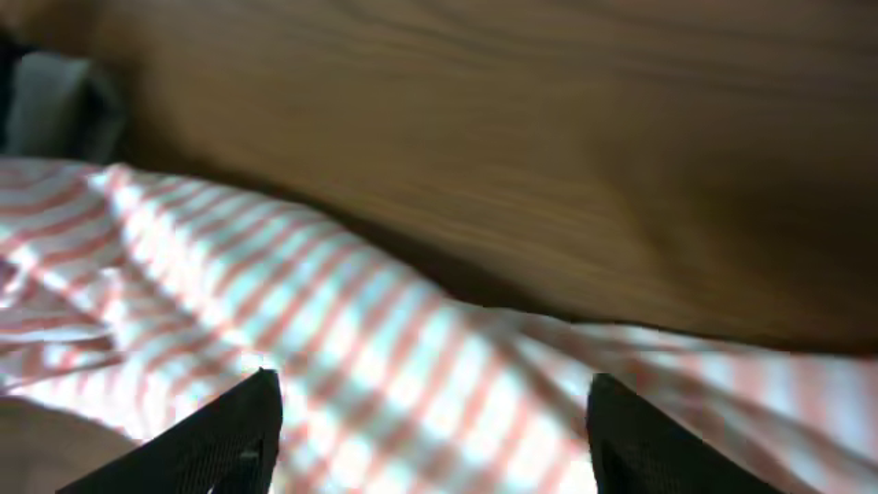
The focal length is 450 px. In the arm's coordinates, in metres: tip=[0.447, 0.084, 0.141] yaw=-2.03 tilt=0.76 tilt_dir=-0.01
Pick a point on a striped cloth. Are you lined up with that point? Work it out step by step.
Striped cloth: at (181, 280)
Going straight down, the gripper lands at: (535, 382)
Gap right in the image ~ -0.223 m
Gap up in the image ~ 0.058 m
Image right, in the arm's axes = (cos(yaw), sin(yaw)) = (cos(-2.03), sin(-2.03)) = (-0.443, -0.896)
Image up, in the arm's axes = (-sin(yaw), cos(yaw)) = (0.896, -0.443)
Move = gap right * image right + gap up * image up = -0.223 * (-0.443, -0.896) + 0.058 * (0.896, -0.443) = (0.151, 0.174) m
New position = tip + move = (0.447, 0.084) + (0.151, 0.174) = (0.598, 0.258) m
Distance to move = sqrt(0.151**2 + 0.174**2) = 0.230 m
Lined up (within 0.02 m)? 0.230 >= 0.02, so no
